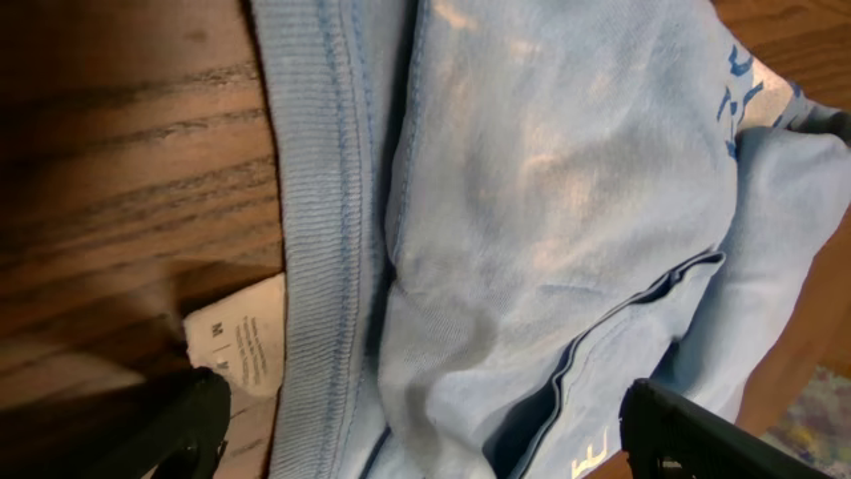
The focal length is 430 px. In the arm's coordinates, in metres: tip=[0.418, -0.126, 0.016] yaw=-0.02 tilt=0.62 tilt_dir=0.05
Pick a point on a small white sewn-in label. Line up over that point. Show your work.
Small white sewn-in label: pixel (234, 330)
Going straight down, the gripper lands at: (380, 349)
Error right in the picture ≈ -0.031 m
Error up in the picture ≈ 0.012 m
Picture right, in the arm's axes = (cos(yaw), sin(yaw)) = (cos(-0.02), sin(-0.02)) = (1.000, -0.020)
Picture up, in the arm's axes = (-sin(yaw), cos(yaw)) = (0.020, 1.000)
Move = error right × picture right + error up × picture up = -0.031 × (1.000, -0.020) + 0.012 × (0.020, 1.000) = (-0.031, 0.013) m
Goal = tip + move = (0.418, -0.126) + (-0.031, 0.013) = (0.387, -0.113) m
Distance to move = √((-0.031)² + 0.013²) = 0.034 m
Already lined up (within 0.02 m)? 0.034 ≥ 0.02, so no
